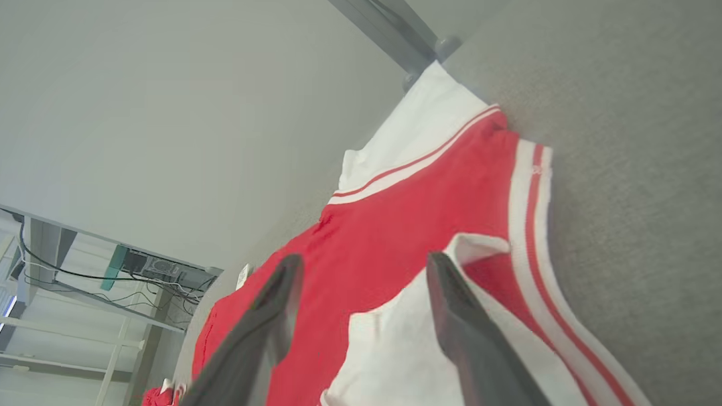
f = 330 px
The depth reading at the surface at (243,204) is 85.2 cm.
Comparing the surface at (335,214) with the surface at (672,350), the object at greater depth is the surface at (335,214).
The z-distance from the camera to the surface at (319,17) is 49.8 cm.
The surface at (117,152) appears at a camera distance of 69.7 cm.
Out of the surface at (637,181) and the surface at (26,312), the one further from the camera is the surface at (26,312).
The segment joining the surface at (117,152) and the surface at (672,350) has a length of 87.4 cm.
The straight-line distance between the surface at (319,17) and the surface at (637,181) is 48.4 cm.
